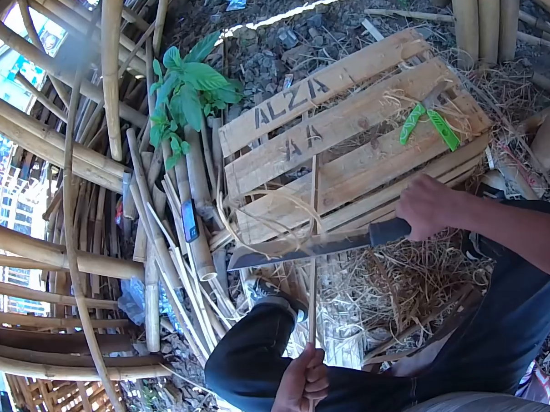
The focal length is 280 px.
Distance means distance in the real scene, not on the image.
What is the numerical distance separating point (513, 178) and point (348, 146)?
0.57m

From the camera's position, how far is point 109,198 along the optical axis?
155.6 cm

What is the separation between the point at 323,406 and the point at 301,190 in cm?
46.4

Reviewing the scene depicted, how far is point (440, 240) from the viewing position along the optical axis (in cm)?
72.3

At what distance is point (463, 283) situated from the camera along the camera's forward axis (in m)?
0.70

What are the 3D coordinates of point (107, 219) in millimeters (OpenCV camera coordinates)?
(-1079, 113, 1565)

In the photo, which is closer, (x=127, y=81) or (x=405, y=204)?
(x=405, y=204)

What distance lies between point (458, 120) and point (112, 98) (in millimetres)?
1119

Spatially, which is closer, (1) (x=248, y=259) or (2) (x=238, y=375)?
(2) (x=238, y=375)

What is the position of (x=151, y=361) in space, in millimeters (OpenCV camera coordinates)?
(-635, 789, 1145)

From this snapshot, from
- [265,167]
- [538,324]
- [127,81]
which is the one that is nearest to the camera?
[538,324]

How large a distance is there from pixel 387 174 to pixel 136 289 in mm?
1248

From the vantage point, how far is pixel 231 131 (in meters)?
0.72

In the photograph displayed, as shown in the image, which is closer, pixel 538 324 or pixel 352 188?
pixel 538 324

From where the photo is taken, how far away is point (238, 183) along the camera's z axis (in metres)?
0.67

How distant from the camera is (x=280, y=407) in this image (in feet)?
1.14

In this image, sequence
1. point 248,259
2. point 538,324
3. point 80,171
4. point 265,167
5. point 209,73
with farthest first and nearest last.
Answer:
point 80,171, point 209,73, point 265,167, point 248,259, point 538,324

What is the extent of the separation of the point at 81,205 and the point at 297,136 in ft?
4.56

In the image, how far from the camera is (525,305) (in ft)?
0.87

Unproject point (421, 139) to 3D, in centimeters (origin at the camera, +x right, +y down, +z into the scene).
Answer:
(28.8, -12.8, 48.5)

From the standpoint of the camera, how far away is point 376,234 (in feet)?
1.42

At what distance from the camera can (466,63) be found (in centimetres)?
73.5

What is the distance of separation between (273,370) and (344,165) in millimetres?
432
